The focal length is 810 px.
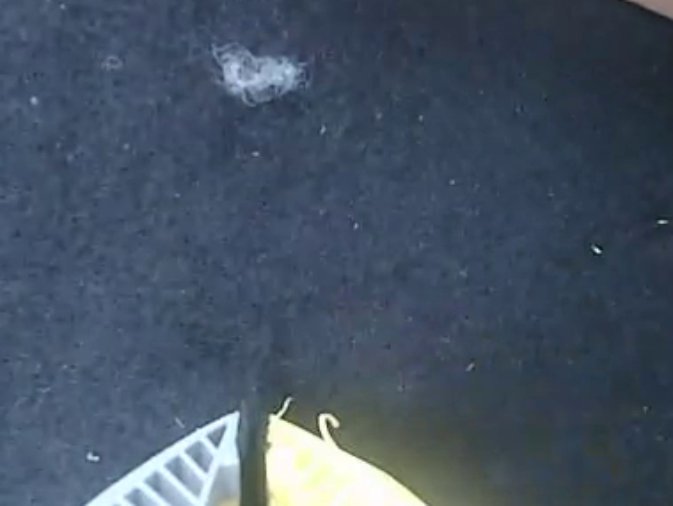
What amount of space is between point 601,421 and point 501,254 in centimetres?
3.2

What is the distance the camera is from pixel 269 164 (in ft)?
0.448

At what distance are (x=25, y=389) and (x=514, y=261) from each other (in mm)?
84

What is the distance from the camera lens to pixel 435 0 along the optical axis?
0.141m

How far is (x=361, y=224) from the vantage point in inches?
5.38

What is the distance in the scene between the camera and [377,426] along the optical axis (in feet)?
0.424

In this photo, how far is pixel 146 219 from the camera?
5.29 inches

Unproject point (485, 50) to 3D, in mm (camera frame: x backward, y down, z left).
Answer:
(-141, -34, -25)

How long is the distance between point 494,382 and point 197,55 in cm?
7.3

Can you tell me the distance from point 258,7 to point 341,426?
2.81 inches

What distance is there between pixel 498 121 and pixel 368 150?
0.075 feet

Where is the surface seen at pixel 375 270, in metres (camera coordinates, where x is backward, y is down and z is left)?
(-0.135, 0.003, -0.007)

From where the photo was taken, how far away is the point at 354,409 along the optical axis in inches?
5.12

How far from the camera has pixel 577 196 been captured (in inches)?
5.49

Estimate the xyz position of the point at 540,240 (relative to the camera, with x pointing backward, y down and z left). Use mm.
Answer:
(-138, -2, -35)

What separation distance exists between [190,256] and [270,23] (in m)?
0.041

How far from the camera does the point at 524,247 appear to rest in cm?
13.7

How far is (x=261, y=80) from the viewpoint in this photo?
5.42 inches
